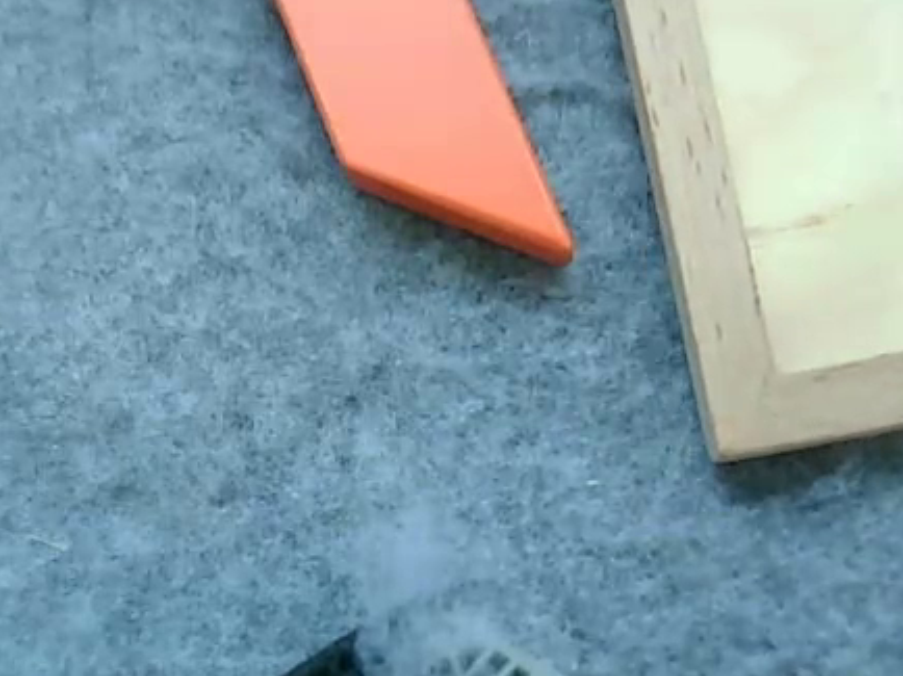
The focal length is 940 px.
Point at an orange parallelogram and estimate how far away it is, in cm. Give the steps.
Location: (423, 123)
Edge pixels: (337, 155), (504, 84)
Span in the image = √((504 − 337)² + (155 − 84)²) = 181 px
Actual span ≈ 2.4 cm
Depth = focal length × actual span / span in the image = 940 × 2.4 / 181 = 12.5 cm
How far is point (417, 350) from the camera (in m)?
0.135
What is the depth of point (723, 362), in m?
0.121
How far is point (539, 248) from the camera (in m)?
0.127
